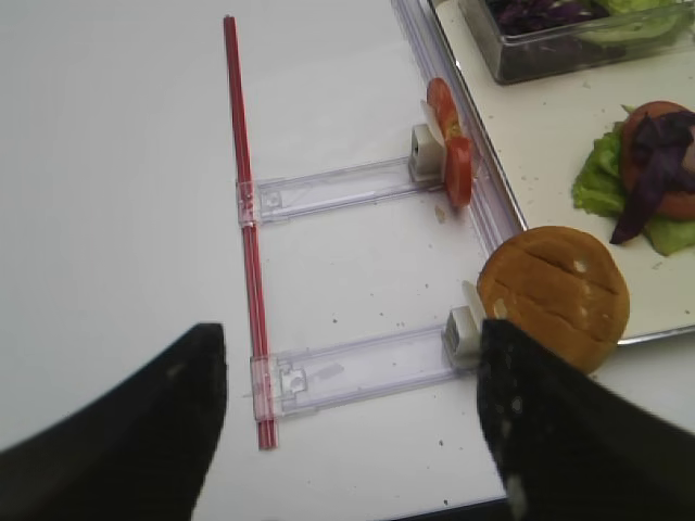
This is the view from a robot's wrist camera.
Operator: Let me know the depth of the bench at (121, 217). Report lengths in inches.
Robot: 15.9
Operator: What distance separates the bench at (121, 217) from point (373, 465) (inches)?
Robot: 10.0
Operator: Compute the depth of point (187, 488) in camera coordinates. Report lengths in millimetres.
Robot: 97
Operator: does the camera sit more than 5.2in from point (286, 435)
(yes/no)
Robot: yes
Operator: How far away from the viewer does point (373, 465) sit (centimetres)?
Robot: 30.0
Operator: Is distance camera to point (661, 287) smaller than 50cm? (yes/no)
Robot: yes
